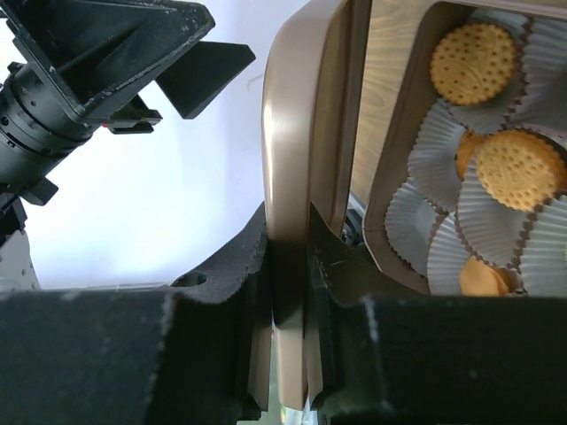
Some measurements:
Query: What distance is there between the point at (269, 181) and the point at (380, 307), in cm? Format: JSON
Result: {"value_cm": 6.4}
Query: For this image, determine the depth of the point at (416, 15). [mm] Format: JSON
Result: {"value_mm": 320}
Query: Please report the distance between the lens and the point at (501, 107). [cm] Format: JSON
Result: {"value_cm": 20.3}
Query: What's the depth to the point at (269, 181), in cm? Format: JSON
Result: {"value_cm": 9.8}
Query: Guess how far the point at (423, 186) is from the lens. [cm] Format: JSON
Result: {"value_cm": 26.7}
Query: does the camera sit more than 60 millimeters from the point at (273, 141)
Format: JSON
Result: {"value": true}
